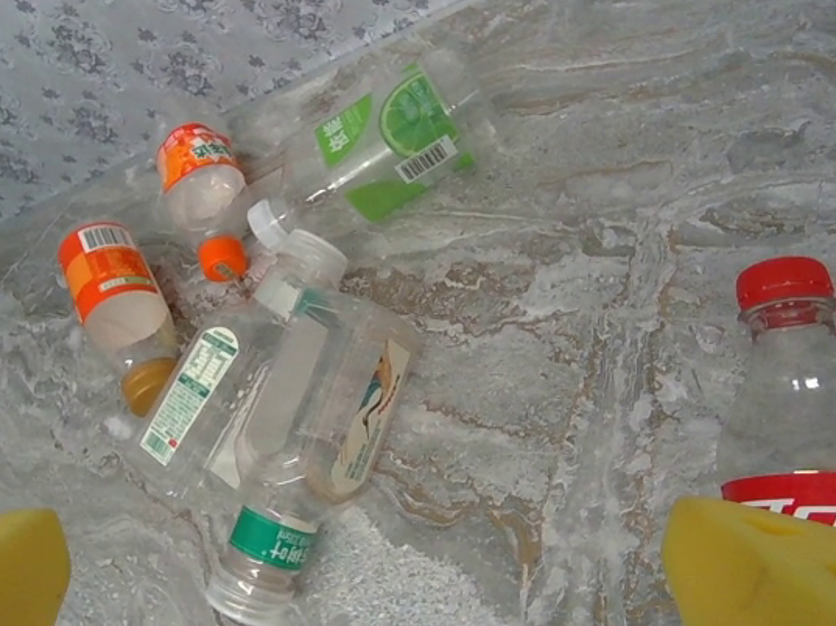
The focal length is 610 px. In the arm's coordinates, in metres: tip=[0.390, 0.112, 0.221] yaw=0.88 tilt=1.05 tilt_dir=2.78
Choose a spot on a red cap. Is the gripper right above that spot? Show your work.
Red cap: pixel (786, 277)
Where the gripper would land: (611, 600)
Offset right in the picture: about 0.090 m
Offset up in the picture: about 0.099 m
Picture right, in the arm's axes = (cos(yaw), sin(yaw)) = (cos(0.88), sin(0.88)) = (0.637, 0.771)
Picture up, in the arm's axes = (-sin(yaw), cos(yaw)) = (-0.771, 0.637)
Move = offset right * picture right + offset up * picture up = 0.090 * (0.637, 0.771) + 0.099 * (-0.771, 0.637) = (-0.019, 0.132) m
Target = tip + move = (0.390, 0.112) + (-0.019, 0.132) = (0.371, 0.244) m
Length of the move = sqrt((-0.019)^2 + 0.132^2) = 0.133 m
Lined up (within 0.02 m)? 0.133 >= 0.02, so no
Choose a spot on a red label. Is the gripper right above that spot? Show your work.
Red label: pixel (808, 495)
Where the gripper would land: (611, 600)
Offset right in the picture: about 0.072 m
Offset up in the picture: about 0.022 m
Picture right, in the arm's axes = (cos(yaw), sin(yaw)) = (cos(0.88), sin(0.88)) = (0.637, 0.771)
Picture up, in the arm's axes = (-sin(yaw), cos(yaw)) = (-0.771, 0.637)
Move = offset right * picture right + offset up * picture up = 0.072 * (0.637, 0.771) + 0.022 * (-0.771, 0.637) = (0.029, 0.070) m
Target = tip + move = (0.390, 0.112) + (0.029, 0.070) = (0.419, 0.182) m
Length of the move = sqrt(0.029^2 + 0.070^2) = 0.076 m
Lined up (within 0.02 m)? 0.076 >= 0.02, so no
